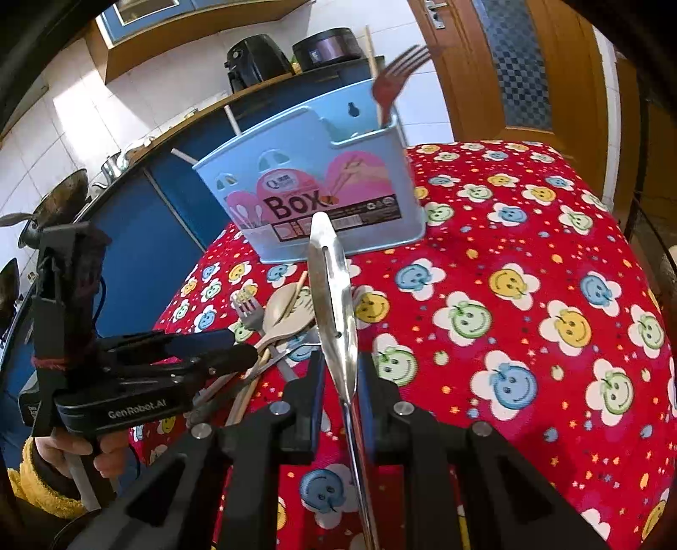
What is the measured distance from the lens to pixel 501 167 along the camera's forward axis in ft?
0.84

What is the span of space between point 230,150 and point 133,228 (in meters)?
0.52

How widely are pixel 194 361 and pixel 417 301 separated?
6.09 inches

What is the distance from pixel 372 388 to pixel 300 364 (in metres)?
0.10

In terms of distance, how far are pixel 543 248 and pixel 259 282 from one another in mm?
279

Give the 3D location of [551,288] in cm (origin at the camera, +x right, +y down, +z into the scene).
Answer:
(14.9, -0.4, 13.7)

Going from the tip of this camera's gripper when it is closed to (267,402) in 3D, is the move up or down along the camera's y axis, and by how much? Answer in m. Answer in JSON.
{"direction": "down", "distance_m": 0.041}

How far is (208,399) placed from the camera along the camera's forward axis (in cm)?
18.6

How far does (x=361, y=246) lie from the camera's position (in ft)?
0.79

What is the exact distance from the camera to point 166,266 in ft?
1.90

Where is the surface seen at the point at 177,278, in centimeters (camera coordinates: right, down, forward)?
(-44.4, -4.2, 61.1)

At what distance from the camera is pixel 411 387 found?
0.462ft

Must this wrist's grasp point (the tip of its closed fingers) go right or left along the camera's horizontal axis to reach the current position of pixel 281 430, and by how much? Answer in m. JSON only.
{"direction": "left", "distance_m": 0.019}

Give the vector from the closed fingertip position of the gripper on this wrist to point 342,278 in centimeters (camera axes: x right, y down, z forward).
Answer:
(0.1, -4.5, 1.7)

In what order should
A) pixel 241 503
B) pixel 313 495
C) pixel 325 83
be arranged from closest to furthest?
pixel 241 503
pixel 313 495
pixel 325 83

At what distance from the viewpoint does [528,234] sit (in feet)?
0.57

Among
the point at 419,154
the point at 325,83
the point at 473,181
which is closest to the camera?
the point at 473,181

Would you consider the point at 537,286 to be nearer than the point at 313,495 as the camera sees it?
No

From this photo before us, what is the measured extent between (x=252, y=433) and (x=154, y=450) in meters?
0.21

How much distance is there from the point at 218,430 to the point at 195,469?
0.77 inches

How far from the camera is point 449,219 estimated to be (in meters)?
0.23

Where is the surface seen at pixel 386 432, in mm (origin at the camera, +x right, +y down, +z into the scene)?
(15, 43, 72)

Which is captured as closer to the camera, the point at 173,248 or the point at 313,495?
the point at 313,495

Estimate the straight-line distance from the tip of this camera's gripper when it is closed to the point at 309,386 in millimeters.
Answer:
39

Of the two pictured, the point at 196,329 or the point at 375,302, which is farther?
the point at 196,329

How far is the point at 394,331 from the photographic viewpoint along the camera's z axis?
0.17 meters

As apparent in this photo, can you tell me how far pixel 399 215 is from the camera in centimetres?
20.8
